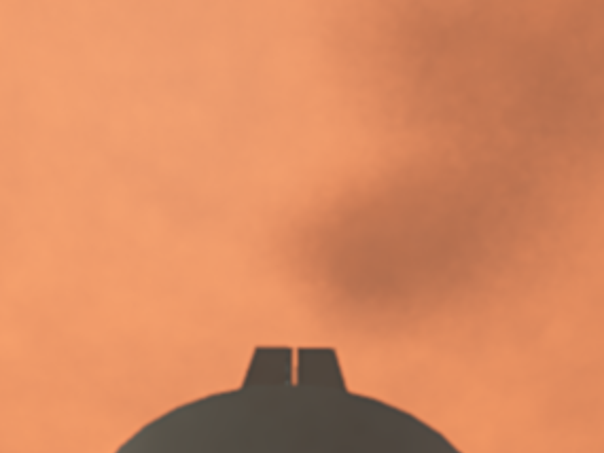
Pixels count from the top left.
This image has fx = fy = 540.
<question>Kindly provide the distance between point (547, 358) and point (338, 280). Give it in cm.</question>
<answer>They're about 12.5 cm apart.</answer>
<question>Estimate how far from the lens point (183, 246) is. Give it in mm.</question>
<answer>I'd estimate 260 mm.</answer>
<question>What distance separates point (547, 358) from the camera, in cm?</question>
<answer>28.7 cm or so.</answer>
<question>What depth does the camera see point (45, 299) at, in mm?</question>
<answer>Around 266 mm.</answer>
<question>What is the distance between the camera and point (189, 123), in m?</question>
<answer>Approximately 0.243 m.</answer>
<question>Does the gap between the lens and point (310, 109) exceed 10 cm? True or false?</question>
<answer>true</answer>
